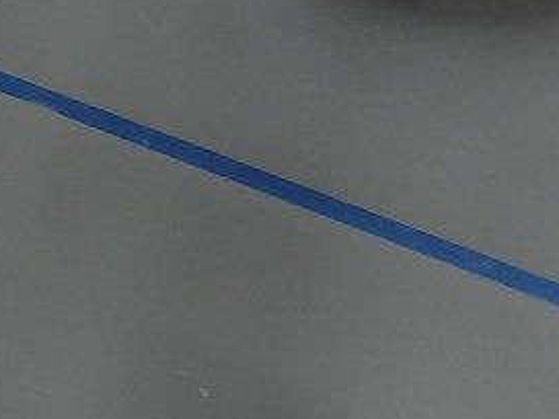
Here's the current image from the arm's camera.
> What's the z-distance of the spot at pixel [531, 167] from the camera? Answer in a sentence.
I'd estimate 45.4 centimetres.
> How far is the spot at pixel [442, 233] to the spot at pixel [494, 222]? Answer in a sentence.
I'd say 2.4 centimetres.
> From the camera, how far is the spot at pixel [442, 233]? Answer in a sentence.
I'd estimate 45.2 centimetres.
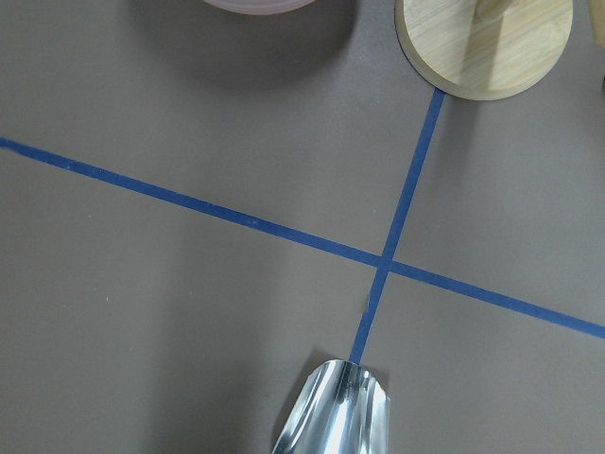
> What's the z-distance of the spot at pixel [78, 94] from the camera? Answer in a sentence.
I'd estimate 38.1 centimetres.
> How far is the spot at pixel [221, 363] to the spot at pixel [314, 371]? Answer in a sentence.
I'd say 8.0 centimetres.
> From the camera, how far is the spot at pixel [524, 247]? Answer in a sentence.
I'd estimate 37.8 centimetres.
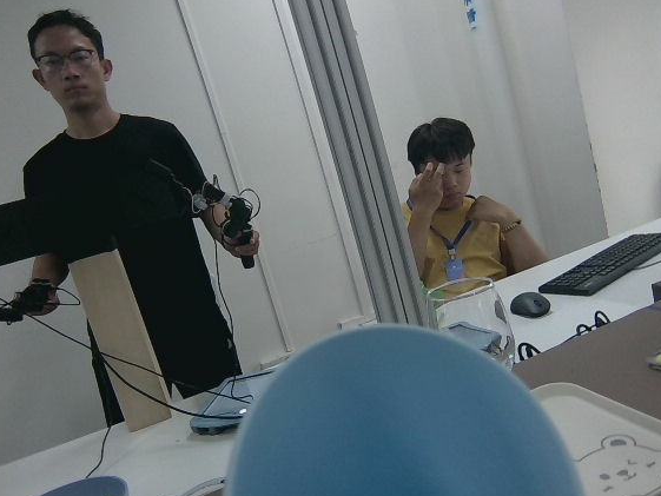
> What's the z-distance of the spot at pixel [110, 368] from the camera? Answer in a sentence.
I'd estimate 116.3 centimetres.
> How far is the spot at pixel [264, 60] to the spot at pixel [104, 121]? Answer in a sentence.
I'd say 99.3 centimetres.
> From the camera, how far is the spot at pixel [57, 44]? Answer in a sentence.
I'd estimate 143.9 centimetres.
